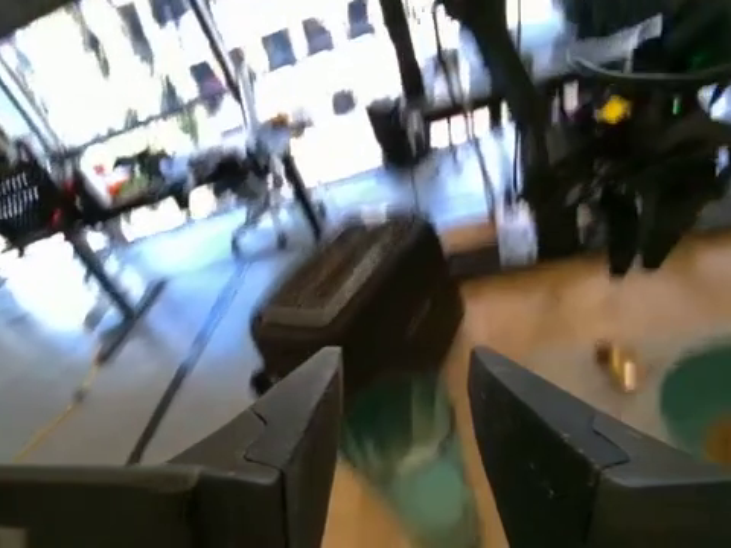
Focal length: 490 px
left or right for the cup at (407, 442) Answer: It's right for the cup at (407, 442).
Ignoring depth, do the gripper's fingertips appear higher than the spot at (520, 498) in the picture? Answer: Yes.
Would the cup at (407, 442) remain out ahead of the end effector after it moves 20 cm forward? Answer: yes
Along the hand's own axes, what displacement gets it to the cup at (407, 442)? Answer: You'd move 3.1 cm to the right, 21.6 cm down and 24.8 cm forward.
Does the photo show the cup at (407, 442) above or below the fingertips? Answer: The cup at (407, 442) appears below the fingertips in the photo.
